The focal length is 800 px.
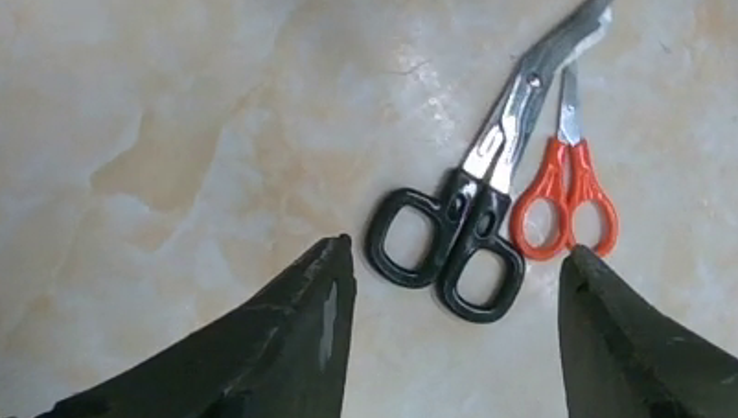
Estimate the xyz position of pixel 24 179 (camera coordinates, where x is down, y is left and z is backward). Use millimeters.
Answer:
(-9, 101, -246)

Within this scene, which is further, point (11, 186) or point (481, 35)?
point (481, 35)

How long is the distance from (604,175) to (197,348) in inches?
9.58

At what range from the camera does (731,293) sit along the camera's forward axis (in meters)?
0.332

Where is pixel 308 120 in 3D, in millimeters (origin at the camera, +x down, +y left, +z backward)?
(-30, 20, -272)

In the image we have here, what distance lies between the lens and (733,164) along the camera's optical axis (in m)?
0.331

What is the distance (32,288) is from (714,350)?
211mm

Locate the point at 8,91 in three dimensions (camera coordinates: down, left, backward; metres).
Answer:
(-0.035, 0.106, -0.244)

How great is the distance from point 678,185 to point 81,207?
0.227 metres

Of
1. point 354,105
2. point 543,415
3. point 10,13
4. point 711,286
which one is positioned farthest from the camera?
point 711,286

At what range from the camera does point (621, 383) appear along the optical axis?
0.284 feet

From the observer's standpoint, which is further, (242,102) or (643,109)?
(643,109)

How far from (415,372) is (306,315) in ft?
0.613

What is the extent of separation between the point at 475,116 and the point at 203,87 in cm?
9.8

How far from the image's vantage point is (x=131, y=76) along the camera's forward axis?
10.00 inches

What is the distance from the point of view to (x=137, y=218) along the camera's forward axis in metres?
0.256

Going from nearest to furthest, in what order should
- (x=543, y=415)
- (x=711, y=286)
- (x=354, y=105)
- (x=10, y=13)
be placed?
(x=10, y=13) < (x=354, y=105) < (x=543, y=415) < (x=711, y=286)

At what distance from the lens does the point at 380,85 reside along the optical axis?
279 millimetres

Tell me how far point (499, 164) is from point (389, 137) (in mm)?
44

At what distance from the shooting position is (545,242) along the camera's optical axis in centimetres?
30.2

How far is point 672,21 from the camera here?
0.319 meters

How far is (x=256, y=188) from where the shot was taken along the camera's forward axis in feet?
0.877

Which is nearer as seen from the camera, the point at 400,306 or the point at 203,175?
the point at 203,175
